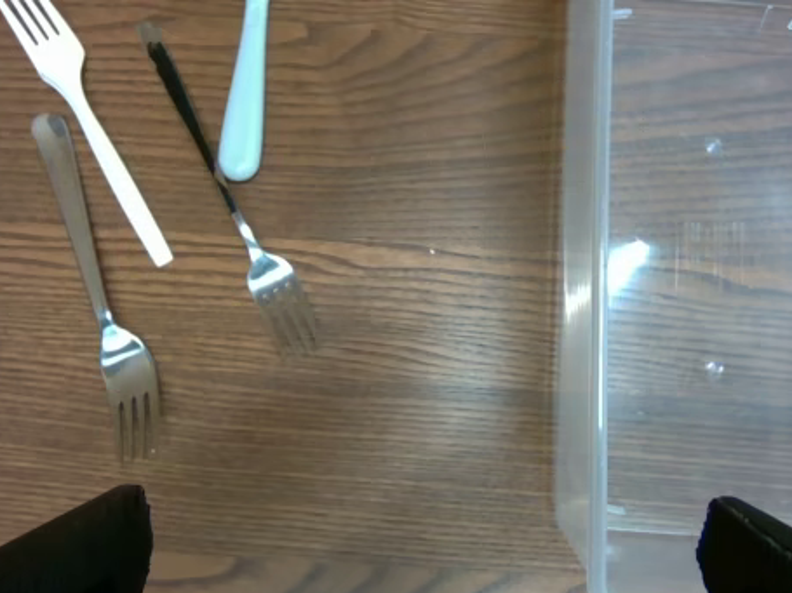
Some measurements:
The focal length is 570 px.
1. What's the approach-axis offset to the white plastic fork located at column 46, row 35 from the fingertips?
Around 27 centimeters to go.
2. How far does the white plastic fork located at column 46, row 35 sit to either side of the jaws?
Something like 21 centimeters to the left.
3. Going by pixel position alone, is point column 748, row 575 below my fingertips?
Yes.
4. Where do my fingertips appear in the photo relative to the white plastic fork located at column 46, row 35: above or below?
In the photo, the fingertips are below the white plastic fork located at column 46, row 35.
